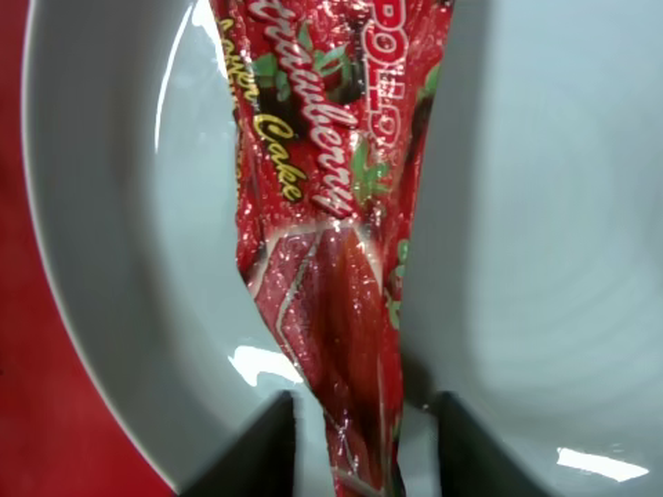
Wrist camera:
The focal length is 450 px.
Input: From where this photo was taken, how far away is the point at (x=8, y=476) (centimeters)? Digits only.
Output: 14.6
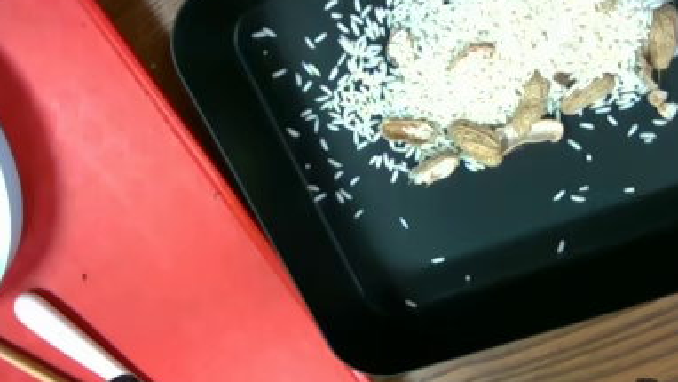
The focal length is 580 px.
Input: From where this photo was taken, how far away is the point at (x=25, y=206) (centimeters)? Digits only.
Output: 32.7
